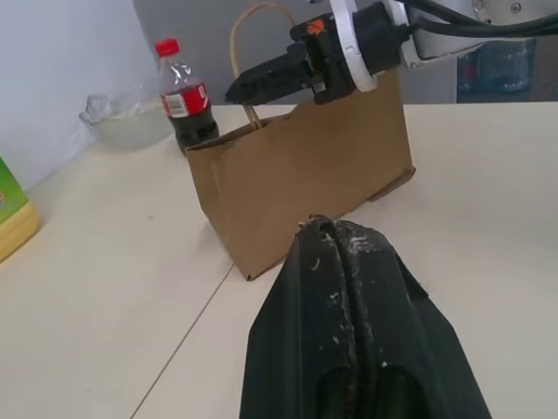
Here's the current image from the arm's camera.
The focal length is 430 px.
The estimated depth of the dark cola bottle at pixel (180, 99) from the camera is 54 cm.
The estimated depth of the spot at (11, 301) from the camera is 45 cm.
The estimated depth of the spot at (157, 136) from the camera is 67 cm.
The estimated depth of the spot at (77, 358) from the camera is 37 cm.
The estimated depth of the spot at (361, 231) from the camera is 9 cm.
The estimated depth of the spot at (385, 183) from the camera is 43 cm.
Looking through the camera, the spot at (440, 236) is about 38 cm away.
